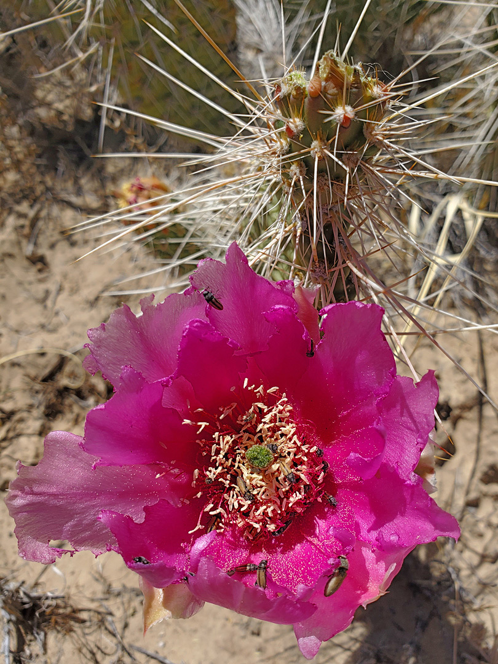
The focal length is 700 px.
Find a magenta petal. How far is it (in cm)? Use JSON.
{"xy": [75, 498], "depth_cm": 12.6}
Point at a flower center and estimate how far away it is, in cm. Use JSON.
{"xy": [257, 465], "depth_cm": 13.4}
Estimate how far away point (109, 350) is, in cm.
12.8
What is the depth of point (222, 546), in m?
0.131
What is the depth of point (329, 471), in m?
0.137
